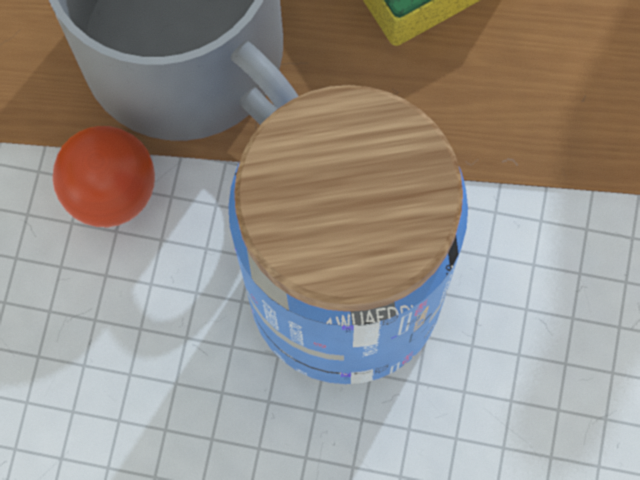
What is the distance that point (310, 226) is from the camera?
470 millimetres

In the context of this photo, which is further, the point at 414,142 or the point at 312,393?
the point at 312,393

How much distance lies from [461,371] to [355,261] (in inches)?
6.16

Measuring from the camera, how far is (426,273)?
467 millimetres

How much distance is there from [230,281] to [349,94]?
0.160 metres

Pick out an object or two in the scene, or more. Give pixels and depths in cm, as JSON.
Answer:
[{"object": "mug", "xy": [185, 81], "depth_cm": 56.7}, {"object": "jar", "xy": [347, 231], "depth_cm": 46.9}]

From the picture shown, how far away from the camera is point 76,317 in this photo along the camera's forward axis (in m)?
0.615

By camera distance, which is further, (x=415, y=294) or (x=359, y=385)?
(x=359, y=385)

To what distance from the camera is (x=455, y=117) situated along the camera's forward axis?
2.081 feet

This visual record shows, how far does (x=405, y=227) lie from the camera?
18.47 inches

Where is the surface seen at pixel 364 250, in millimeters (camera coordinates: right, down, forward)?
(14, 3, 467)

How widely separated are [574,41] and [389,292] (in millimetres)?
227

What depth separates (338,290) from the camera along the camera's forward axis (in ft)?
1.522

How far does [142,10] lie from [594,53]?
203 millimetres

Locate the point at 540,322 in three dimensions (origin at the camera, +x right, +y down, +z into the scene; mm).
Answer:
(94, 35, 612)

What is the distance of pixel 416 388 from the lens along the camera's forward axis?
605mm

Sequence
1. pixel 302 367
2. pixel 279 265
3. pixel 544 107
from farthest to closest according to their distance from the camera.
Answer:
pixel 544 107, pixel 302 367, pixel 279 265

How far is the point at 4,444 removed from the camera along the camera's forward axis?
1.973 feet
